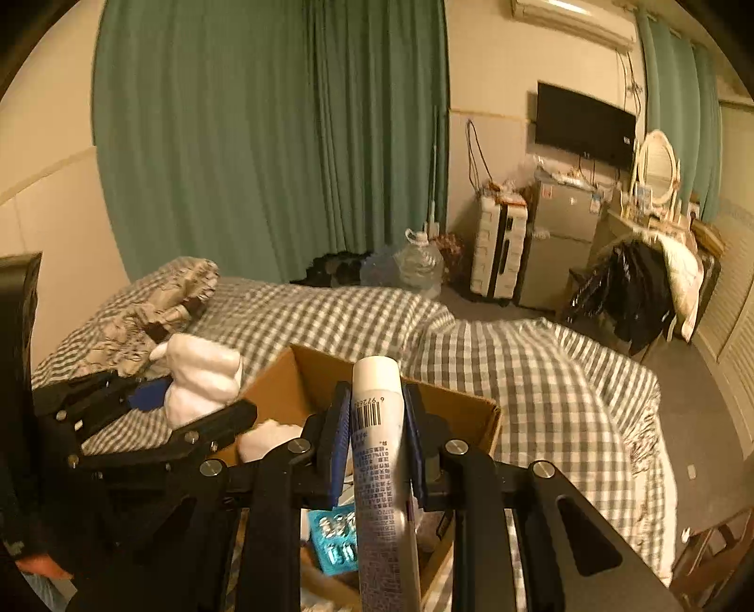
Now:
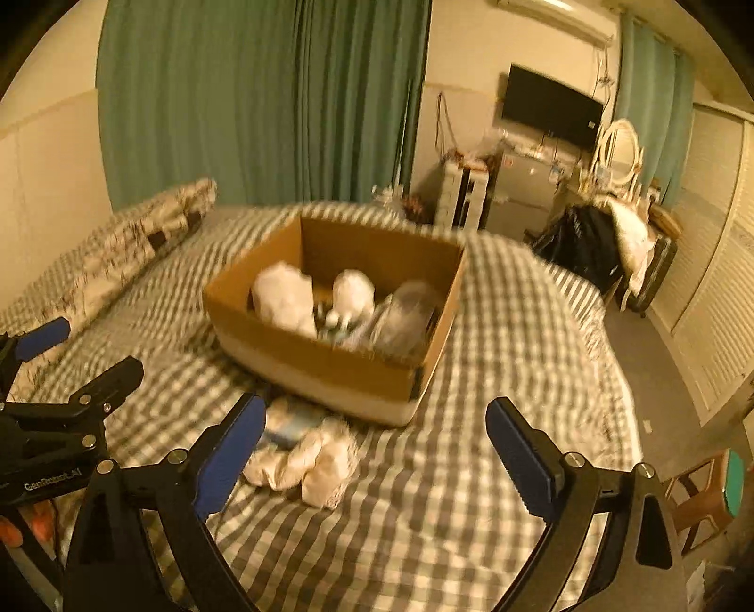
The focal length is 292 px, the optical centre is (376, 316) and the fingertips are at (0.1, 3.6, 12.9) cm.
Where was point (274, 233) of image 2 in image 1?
[260, 373]
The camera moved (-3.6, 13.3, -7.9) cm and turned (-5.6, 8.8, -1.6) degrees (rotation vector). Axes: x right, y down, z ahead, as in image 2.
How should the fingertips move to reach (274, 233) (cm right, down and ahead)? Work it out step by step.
Same point in image 1: (260, 373)
Lens distortion: too large to triangulate
Depth ~ 32.2 cm
Right of the camera ~ -12.2 cm
Down from the camera ~ -9.8 cm
From the fingertips = (right, down, depth) - fingertips = (-12.2, -9.8, 32.2) - (0.1, 3.6, 12.9) = (-12.3, -13.4, 19.3) cm
Between the fingers? no
